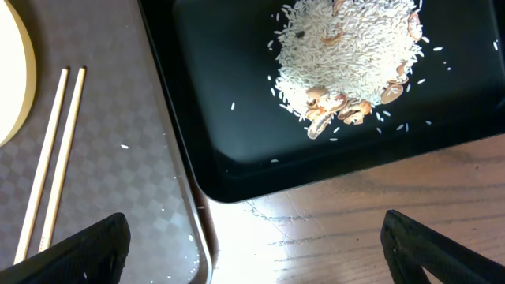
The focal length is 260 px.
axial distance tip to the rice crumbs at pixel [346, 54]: 15.0 cm
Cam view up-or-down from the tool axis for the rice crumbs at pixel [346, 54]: up
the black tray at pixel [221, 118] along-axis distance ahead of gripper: 14.4 cm
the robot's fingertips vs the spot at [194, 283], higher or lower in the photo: higher
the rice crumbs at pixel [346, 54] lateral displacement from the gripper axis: 7.9 cm right
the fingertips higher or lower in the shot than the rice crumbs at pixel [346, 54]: lower
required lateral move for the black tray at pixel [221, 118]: left
